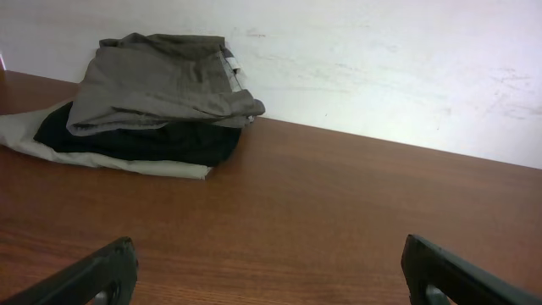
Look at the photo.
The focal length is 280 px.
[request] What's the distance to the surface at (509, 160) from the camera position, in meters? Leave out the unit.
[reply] 0.681
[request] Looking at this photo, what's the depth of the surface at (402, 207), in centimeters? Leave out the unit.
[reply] 43.7
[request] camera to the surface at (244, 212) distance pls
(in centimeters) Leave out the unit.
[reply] 35.9
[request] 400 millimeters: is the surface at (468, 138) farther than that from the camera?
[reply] Yes
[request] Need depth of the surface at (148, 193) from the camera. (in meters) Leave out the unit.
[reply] 0.353
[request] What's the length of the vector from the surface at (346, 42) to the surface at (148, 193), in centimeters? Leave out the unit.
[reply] 45.8
